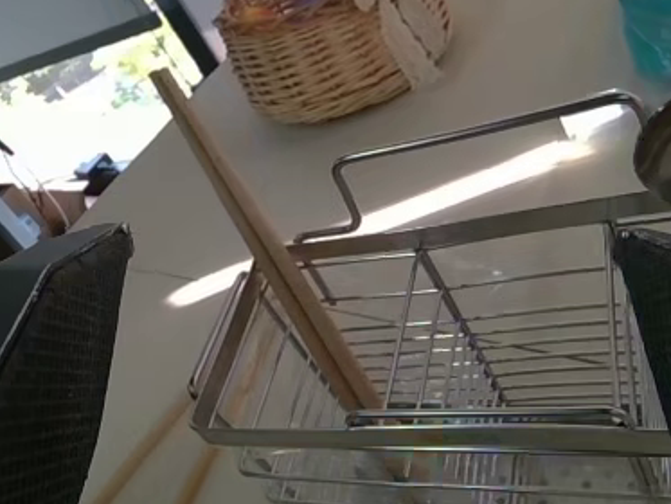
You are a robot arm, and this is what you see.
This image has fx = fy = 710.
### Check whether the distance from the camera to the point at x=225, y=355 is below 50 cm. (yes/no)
Yes.

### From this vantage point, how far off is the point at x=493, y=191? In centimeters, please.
I'd say 47.3 cm.

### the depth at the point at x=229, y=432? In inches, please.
Close to 9.2 in.

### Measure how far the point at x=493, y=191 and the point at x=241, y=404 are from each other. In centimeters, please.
About 26.9 cm apart.

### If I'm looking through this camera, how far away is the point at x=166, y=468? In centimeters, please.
I'd say 42.5 cm.

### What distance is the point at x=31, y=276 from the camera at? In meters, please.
Estimated at 0.073 m.

